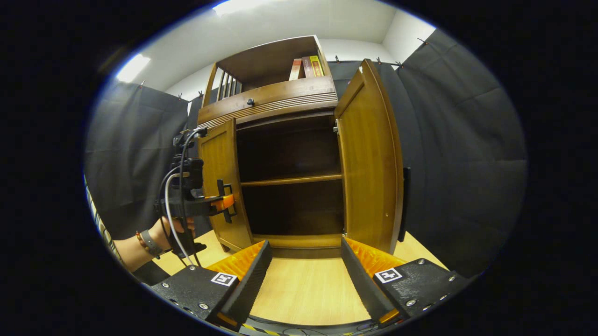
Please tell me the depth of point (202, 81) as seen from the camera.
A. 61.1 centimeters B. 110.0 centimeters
B
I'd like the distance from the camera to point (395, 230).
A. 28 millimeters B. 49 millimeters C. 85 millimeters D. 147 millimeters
D
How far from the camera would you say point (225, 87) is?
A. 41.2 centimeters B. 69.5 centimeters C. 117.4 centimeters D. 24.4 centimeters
B
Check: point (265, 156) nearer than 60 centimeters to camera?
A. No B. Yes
A
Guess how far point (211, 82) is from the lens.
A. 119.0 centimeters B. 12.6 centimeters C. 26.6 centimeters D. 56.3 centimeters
D
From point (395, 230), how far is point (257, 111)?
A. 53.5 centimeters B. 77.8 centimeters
A
